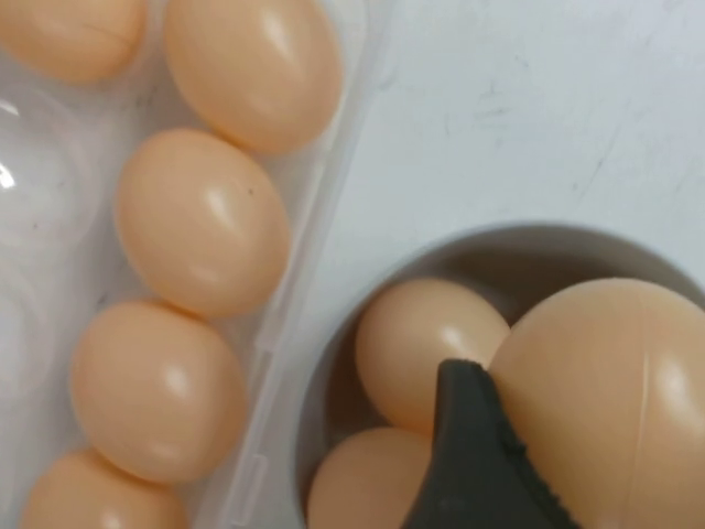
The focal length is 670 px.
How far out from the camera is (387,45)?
0.206 metres

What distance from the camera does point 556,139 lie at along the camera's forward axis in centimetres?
21.0

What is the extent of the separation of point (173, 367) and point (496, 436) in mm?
110

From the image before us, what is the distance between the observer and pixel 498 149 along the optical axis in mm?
210

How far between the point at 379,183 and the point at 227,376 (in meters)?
0.075

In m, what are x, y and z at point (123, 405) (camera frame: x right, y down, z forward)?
(-0.059, 0.034, 0.173)

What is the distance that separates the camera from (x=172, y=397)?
0.569ft

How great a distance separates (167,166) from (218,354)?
0.172 feet

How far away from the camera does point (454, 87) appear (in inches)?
8.19

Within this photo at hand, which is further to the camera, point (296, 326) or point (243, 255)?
point (296, 326)

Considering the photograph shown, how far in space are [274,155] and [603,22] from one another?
0.358 feet

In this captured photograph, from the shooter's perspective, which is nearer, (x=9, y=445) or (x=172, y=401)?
(x=172, y=401)

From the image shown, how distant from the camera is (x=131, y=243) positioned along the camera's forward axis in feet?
0.571

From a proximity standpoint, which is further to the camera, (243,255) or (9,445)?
(9,445)

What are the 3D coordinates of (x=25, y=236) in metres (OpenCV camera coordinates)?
(-0.101, -0.011, 0.208)

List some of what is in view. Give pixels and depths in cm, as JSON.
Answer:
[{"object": "egg", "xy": [606, 403], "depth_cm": 9.5}]

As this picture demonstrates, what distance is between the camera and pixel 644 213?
21.4cm

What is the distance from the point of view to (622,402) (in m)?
0.094
